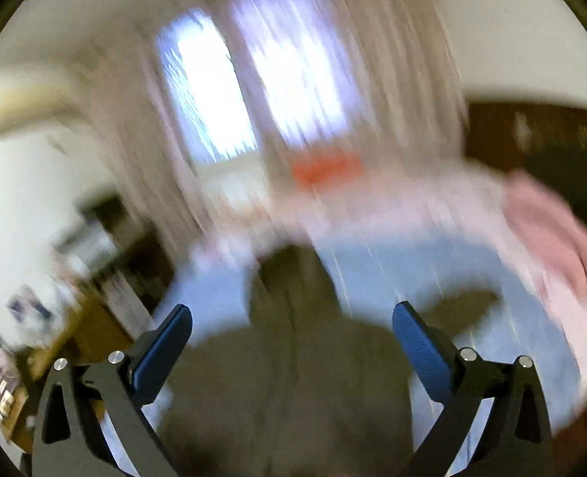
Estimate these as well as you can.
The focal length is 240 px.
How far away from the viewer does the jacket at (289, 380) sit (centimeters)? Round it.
About 51 cm
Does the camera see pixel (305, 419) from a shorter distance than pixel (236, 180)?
Yes
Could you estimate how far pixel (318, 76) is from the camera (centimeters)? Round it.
About 132 cm
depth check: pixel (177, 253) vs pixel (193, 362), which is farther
Pixel (177, 253)
